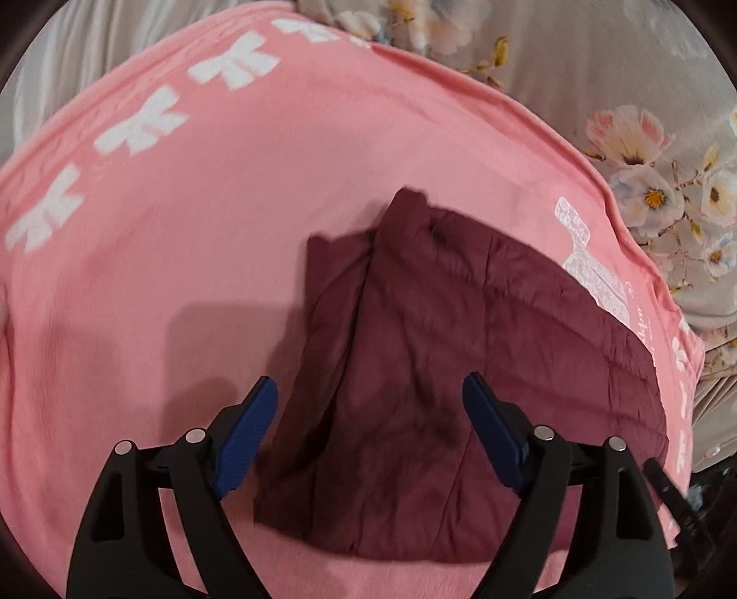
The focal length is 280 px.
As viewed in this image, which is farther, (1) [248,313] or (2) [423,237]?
(2) [423,237]

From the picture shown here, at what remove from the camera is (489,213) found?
291 millimetres

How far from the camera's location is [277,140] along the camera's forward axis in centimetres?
22.6

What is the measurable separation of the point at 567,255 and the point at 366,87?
0.36 meters

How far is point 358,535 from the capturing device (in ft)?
0.30

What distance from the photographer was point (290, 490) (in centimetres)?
10.2

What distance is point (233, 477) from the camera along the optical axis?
0.206 ft

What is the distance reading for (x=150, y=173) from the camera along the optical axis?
0.17 metres

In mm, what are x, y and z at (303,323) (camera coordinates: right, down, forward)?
(-37, 13, 160)

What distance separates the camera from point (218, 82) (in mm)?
226

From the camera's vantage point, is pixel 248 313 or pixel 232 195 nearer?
pixel 248 313

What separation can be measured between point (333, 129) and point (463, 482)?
1.043 ft

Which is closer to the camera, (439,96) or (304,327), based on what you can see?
(304,327)

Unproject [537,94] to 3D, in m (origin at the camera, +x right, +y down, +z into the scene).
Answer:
(0.323, -0.390, 0.360)

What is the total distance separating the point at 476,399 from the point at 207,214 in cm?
19.6

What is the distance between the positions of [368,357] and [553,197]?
474 mm

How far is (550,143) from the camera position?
0.42 metres

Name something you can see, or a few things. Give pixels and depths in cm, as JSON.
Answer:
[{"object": "pink blanket", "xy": [184, 230], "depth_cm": 15.8}]
